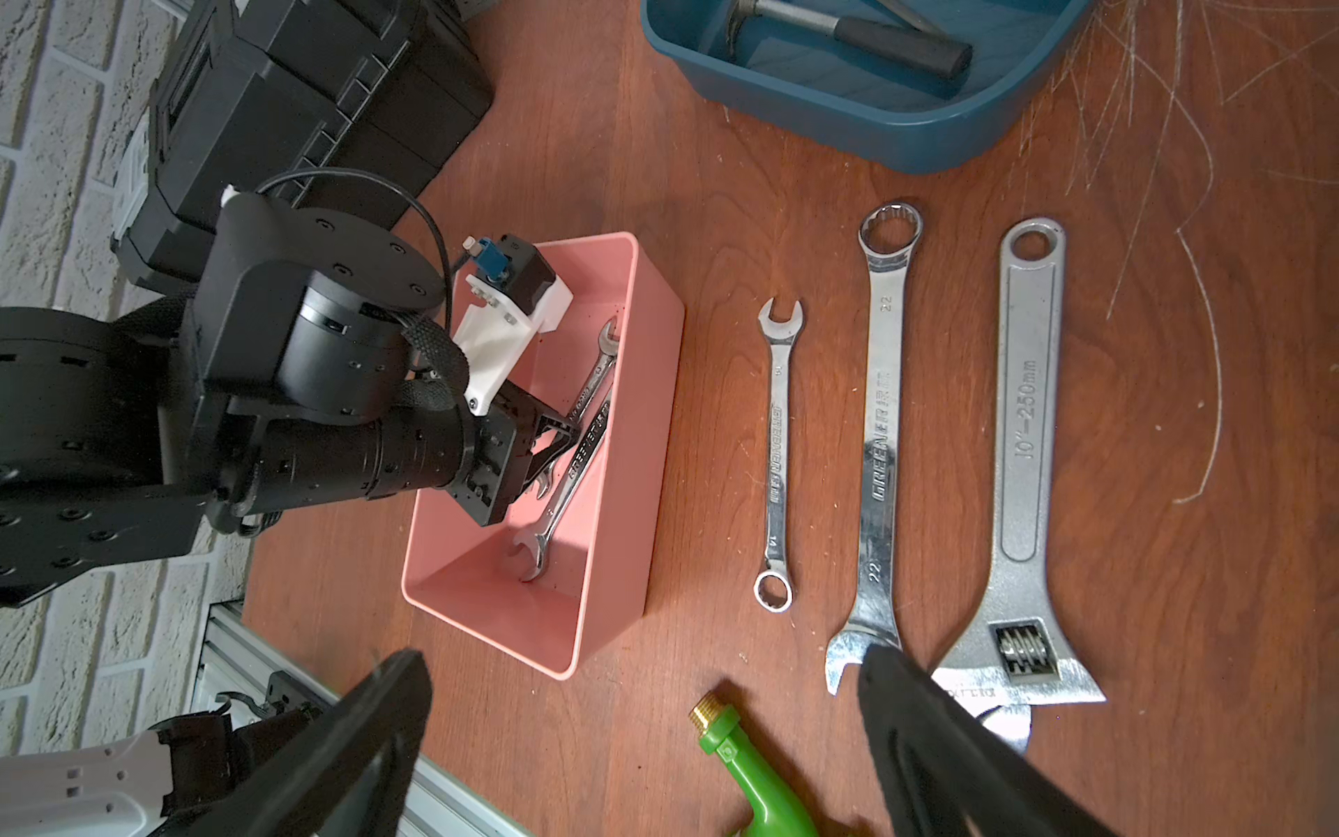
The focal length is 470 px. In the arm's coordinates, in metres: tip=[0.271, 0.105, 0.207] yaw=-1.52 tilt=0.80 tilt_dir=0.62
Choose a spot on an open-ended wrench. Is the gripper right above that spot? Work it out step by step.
Open-ended wrench: at (1011, 667)
Where the gripper would land: (826, 569)
Gap right in the picture ≈ 0.080 m
Gap up in the picture ≈ -0.034 m
Picture right, in the arm's axes = (cos(yaw), sin(yaw)) = (cos(-1.52), sin(-1.52)) = (0.051, -0.999)
Picture up, in the arm's axes = (-sin(yaw), cos(yaw)) = (0.999, 0.051)
Move = gap right · picture right + gap up · picture up = 0.080 · (0.051, -0.999) + (-0.034) · (0.999, 0.051) = (-0.030, -0.082) m
New position = tip + move = (0.271, 0.105) + (-0.030, -0.082) = (0.241, 0.023) m
Length of the move = √((-0.030)² + (-0.082)²) = 0.087 m
Lined up (within 0.02 m)? 0.087 ≥ 0.02, so no
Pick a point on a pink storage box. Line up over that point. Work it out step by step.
Pink storage box: at (551, 620)
Where the gripper would land: (826, 569)
Gap right in the picture ≈ -0.171 m
Gap up in the picture ≈ -0.037 m
Picture right, in the arm's axes = (cos(yaw), sin(yaw)) = (cos(-1.52), sin(-1.52)) = (0.051, -0.999)
Picture up, in the arm's axes = (-sin(yaw), cos(yaw)) = (0.999, 0.051)
Move = gap right · picture right + gap up · picture up = -0.171 · (0.051, -0.999) + (-0.037) · (0.999, 0.051) = (-0.046, 0.169) m
New position = tip + move = (0.271, 0.105) + (-0.046, 0.169) = (0.225, 0.274) m
Length of the move = √((-0.046)² + 0.169²) = 0.175 m
Lined up to begin with (within 0.02 m)? 0.175 ≥ 0.02, so no
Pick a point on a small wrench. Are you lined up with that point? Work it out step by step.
Small wrench: at (778, 333)
Where the gripper would land: (826, 569)
Gap right in the picture ≈ -0.020 m
Gap up in the picture ≈ 0.133 m
Picture right, in the arm's axes = (cos(yaw), sin(yaw)) = (cos(-1.52), sin(-1.52)) = (0.051, -0.999)
Picture up, in the arm's axes = (-sin(yaw), cos(yaw)) = (0.999, 0.051)
Move = gap right · picture right + gap up · picture up = -0.020 · (0.051, -0.999) + 0.133 · (0.999, 0.051) = (0.132, 0.027) m
New position = tip + move = (0.271, 0.105) + (0.132, 0.027) = (0.403, 0.132) m
Length of the move = √(0.132² + 0.027²) = 0.135 m
Lined up (within 0.02 m)? 0.135 ≥ 0.02, so no
